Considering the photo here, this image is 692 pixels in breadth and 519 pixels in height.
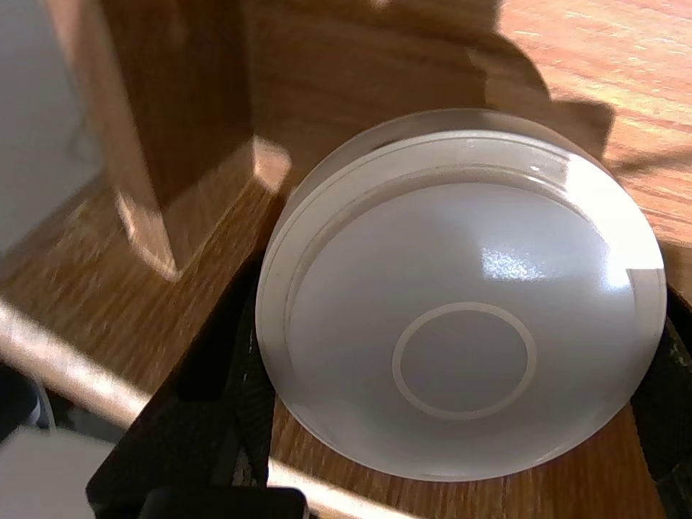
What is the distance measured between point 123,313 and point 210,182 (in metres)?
0.054

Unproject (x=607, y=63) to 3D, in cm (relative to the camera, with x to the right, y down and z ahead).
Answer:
(8.4, -6.3, 14.1)

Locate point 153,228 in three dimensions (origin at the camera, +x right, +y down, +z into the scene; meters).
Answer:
(-0.062, -0.010, 0.155)

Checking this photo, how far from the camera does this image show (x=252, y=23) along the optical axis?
16.9cm

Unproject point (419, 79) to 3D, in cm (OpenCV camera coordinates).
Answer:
(2.6, -6.4, 16.4)

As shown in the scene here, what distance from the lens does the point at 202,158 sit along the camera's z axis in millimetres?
165

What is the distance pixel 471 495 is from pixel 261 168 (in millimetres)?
155

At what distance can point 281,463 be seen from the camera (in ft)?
0.520

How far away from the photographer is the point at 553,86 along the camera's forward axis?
0.150 metres

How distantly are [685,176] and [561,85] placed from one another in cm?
5.7

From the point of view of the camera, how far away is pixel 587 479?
0.167 meters

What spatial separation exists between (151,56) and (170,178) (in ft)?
0.122

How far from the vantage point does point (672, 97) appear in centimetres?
14.0

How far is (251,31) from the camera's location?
171 mm

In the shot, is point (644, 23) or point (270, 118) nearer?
point (644, 23)

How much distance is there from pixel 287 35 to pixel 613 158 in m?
0.125

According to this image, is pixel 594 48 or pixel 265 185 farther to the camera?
pixel 265 185

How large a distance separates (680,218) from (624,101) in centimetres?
5.4

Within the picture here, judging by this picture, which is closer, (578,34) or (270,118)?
(578,34)

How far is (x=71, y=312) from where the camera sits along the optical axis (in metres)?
0.141

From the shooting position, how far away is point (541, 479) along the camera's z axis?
167mm
